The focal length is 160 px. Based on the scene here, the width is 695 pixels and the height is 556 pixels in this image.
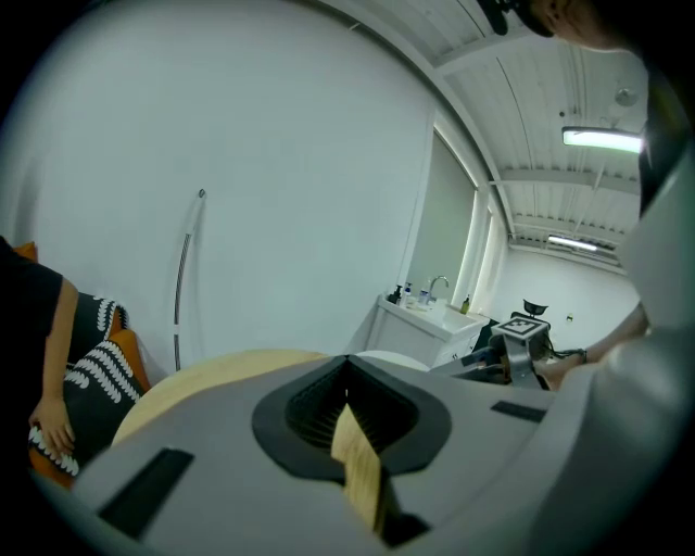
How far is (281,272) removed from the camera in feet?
2.274

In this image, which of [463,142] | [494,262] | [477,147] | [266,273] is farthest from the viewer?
[494,262]

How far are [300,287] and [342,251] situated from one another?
0.277m

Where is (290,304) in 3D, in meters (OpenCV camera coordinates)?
(-0.271, 0.129, 0.745)

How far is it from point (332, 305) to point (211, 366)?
0.633 m

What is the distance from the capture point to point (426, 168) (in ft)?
3.372

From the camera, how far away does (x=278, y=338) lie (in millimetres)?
747

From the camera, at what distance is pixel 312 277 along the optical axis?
77.4 cm

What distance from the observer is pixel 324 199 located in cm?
71.5

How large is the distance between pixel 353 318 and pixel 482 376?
2.747 feet

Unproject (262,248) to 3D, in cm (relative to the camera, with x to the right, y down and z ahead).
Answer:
(-35.4, -12.1, 62.8)

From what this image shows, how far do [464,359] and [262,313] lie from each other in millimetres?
742

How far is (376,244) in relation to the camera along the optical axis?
0.932m

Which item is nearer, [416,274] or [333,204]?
[333,204]

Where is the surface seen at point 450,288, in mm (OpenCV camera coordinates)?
(1278, 136, 1855)

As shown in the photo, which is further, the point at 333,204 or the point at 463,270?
the point at 463,270

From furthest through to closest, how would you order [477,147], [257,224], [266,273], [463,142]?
[477,147] > [463,142] > [266,273] > [257,224]

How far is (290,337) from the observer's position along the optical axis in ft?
2.557

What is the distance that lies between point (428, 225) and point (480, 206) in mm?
1460

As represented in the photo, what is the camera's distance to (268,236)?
63.2 centimetres

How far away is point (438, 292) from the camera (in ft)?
5.460

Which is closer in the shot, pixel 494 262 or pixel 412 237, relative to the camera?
pixel 412 237

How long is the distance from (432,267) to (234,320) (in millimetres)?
1612
